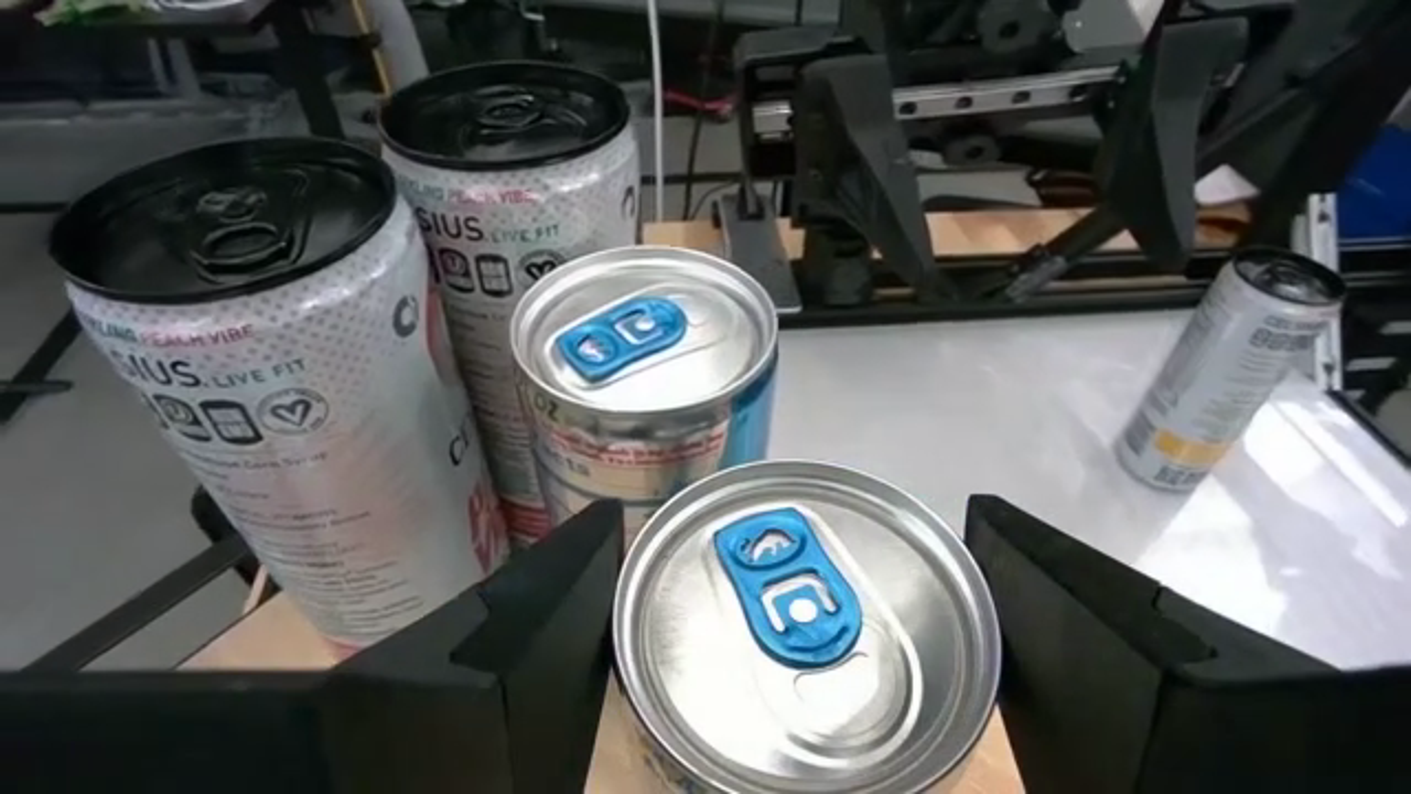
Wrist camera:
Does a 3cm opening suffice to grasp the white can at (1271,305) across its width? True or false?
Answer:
false
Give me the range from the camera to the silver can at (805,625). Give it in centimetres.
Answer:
9.0
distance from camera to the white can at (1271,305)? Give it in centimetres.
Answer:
37.3
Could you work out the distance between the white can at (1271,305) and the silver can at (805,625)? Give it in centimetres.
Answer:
40.9
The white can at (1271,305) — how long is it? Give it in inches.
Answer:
6.2
